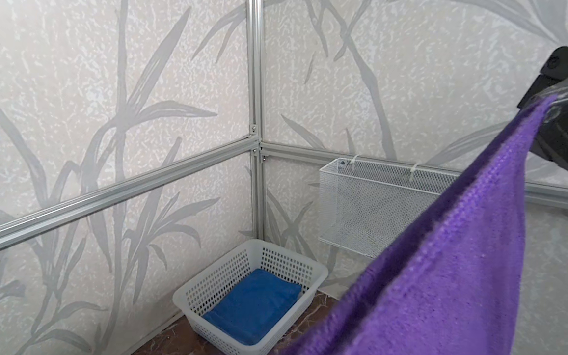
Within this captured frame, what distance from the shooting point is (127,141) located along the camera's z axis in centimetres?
67.4

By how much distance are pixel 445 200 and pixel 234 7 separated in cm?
86.7

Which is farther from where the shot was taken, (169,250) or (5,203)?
(169,250)

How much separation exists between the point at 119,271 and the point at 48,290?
16.1cm

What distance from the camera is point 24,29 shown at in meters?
0.479

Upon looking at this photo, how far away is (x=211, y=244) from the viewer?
0.964m

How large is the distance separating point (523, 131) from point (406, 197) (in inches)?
23.80

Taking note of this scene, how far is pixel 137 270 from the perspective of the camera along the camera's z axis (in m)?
0.752

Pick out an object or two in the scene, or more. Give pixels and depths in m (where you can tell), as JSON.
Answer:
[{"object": "blue towel", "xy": [251, 309], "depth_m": 0.867}, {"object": "white basket", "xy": [213, 339]}]

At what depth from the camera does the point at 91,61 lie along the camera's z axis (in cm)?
58.1

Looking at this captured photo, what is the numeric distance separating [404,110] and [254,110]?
39.1cm

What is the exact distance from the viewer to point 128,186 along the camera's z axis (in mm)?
682

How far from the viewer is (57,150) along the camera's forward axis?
0.550m

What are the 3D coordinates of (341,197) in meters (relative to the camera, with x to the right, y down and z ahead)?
(0.125, 0.046, 0.838)

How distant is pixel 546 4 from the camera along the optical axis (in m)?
0.656

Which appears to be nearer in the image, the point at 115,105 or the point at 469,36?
the point at 115,105

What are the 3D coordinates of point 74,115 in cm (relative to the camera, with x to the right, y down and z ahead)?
(-40.0, -11.3, 56.8)
